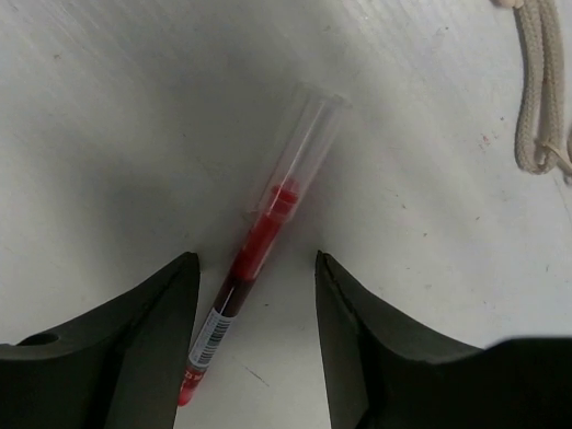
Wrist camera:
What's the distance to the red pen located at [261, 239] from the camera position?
0.137 m
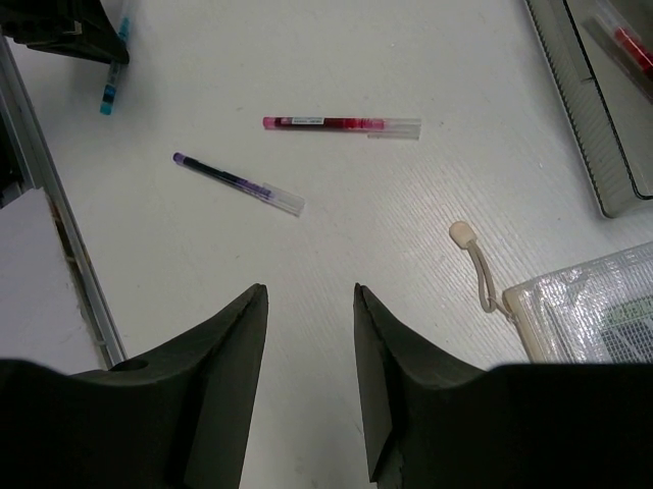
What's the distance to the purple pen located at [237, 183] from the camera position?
0.360 m
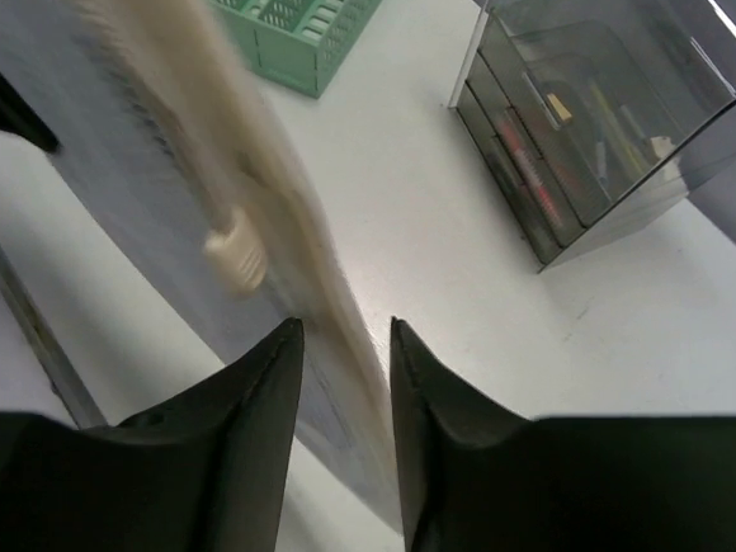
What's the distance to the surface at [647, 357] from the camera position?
0.552 m
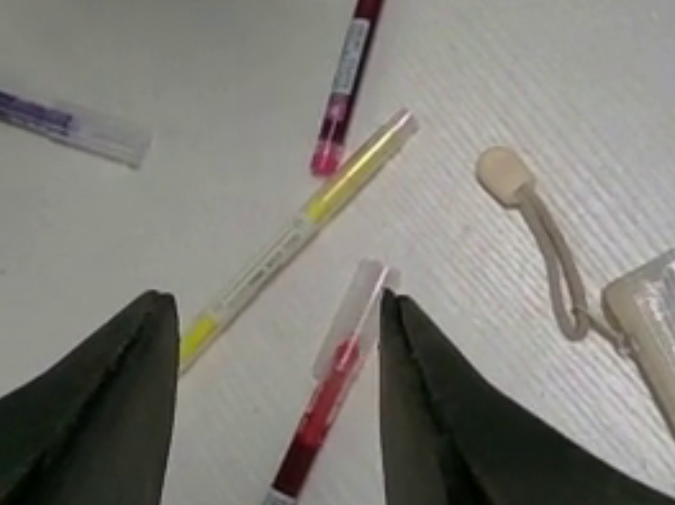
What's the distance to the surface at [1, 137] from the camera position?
0.389 m
